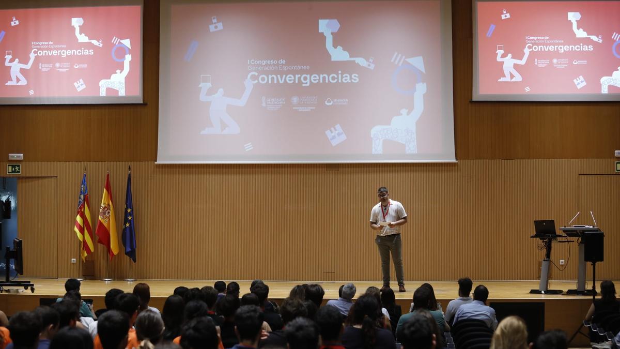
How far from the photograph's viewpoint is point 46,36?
10758 millimetres

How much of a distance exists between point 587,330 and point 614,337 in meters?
3.11

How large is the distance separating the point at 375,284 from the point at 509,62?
448 centimetres

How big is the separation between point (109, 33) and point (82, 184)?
276 cm

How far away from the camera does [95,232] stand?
416 inches

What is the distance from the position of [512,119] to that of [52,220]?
837cm

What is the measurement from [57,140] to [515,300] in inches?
322

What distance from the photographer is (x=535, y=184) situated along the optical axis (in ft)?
33.5

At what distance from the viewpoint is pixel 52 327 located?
4.00 metres

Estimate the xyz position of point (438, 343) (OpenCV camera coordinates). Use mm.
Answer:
(835, 1091, 3822)

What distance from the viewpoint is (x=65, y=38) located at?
35.1 feet

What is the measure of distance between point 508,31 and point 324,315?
27.0 ft

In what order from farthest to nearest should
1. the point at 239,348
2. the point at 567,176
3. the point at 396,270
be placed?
the point at 567,176, the point at 396,270, the point at 239,348

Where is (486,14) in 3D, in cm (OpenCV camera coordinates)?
(307, -279, 1027)

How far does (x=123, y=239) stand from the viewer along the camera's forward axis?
1024 centimetres

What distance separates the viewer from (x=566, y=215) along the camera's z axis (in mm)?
10148

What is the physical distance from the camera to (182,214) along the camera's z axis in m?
10.5

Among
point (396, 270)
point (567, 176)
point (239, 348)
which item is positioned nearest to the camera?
point (239, 348)

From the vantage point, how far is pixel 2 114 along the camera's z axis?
10789 mm

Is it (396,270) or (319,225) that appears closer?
(396,270)

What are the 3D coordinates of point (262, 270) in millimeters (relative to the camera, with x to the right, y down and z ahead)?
(-825, 1669, 10297)
